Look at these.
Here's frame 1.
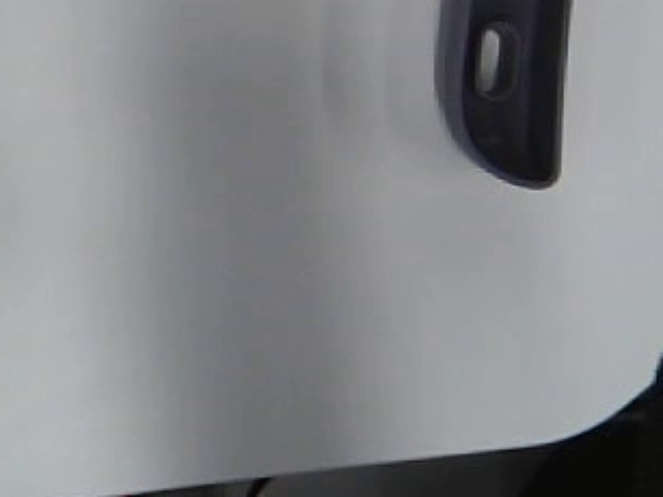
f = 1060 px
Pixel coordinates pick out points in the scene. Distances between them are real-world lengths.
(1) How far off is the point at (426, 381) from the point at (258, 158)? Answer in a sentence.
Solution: The real-world distance between the point at (258, 158) and the point at (426, 381) is approximately 8.3 centimetres.
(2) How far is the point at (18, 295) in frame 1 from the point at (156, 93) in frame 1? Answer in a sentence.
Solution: The distance separating the point at (18, 295) in frame 1 and the point at (156, 93) in frame 1 is roughly 6.9 centimetres.
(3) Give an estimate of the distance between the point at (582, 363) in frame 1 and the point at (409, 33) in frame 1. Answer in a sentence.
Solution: Measured point to point, the point at (582, 363) in frame 1 and the point at (409, 33) in frame 1 are 11.2 centimetres apart.
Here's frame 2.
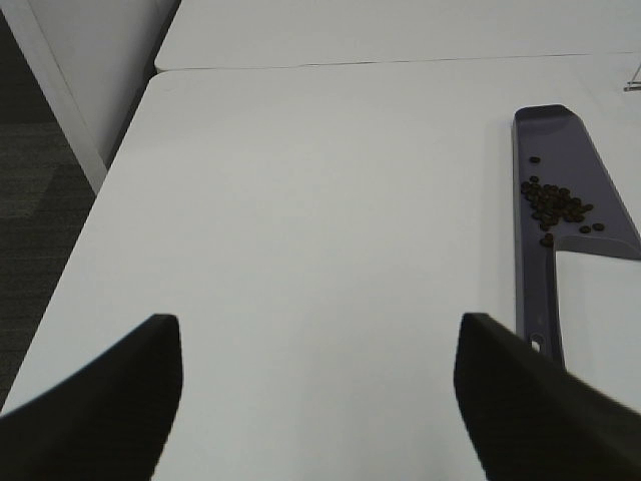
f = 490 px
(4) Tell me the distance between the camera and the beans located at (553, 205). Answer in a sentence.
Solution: Seen from the camera, the beans located at (553, 205) lie at a depth of 49.5 centimetres.
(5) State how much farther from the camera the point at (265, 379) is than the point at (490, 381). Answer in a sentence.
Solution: The depth of the point at (265, 379) exceeds that of the point at (490, 381) by 29.1 centimetres.
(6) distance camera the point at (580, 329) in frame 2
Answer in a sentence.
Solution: The distance from the camera to the point at (580, 329) in frame 2 comes out to 41.0 centimetres.
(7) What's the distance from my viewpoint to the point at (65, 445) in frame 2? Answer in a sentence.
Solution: The scene depth at the point at (65, 445) in frame 2 is 6.8 centimetres.
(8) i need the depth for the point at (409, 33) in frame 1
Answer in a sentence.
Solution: Along the camera's viewing axis, the point at (409, 33) in frame 1 is 30.6 centimetres out.
